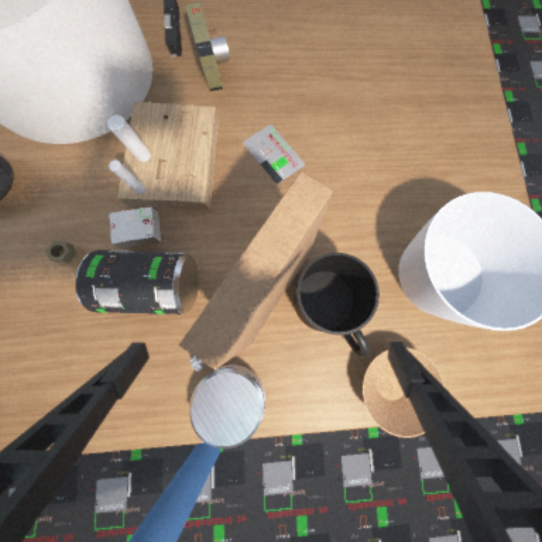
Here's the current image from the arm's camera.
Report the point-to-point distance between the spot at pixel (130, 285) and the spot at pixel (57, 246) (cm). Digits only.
16.1

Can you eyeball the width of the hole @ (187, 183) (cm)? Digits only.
2.8

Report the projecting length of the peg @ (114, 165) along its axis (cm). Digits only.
5.6

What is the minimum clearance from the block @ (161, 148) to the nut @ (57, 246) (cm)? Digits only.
8.7

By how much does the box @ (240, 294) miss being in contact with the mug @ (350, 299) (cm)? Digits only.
0.9

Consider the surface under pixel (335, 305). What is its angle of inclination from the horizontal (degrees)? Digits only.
0

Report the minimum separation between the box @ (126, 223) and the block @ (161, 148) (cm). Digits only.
0.8

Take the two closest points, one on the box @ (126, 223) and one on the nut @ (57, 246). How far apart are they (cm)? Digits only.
5.7

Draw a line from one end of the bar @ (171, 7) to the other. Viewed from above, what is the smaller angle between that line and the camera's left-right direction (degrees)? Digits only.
84

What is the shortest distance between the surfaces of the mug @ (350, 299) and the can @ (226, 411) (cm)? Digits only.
8.8

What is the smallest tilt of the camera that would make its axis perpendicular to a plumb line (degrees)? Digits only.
79

